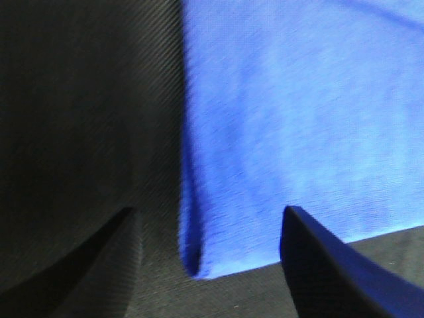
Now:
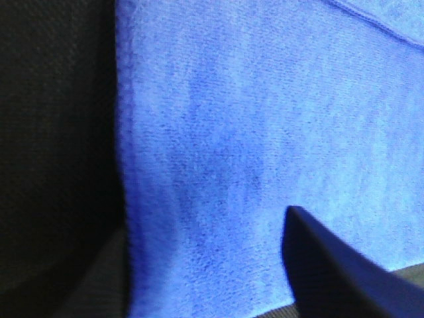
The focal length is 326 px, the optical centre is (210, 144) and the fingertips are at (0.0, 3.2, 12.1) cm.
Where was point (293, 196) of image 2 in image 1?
[325, 160]
